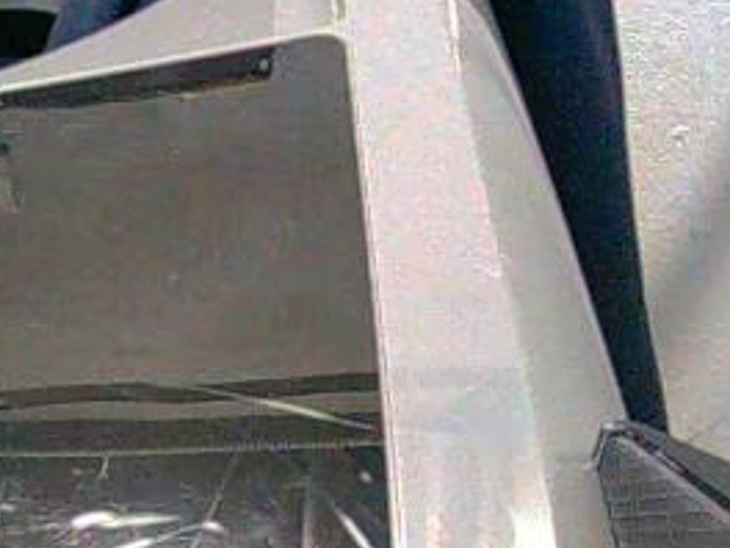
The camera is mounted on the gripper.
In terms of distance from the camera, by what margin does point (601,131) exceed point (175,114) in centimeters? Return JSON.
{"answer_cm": 8.4}
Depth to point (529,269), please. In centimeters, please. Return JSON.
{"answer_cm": 13.5}
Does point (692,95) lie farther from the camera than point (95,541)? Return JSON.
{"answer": true}
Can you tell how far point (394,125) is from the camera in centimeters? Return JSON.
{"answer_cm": 14.9}
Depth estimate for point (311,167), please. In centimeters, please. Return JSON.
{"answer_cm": 14.6}
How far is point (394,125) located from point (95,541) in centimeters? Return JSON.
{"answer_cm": 6.9}
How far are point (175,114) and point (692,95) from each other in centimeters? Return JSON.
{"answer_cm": 45.2}
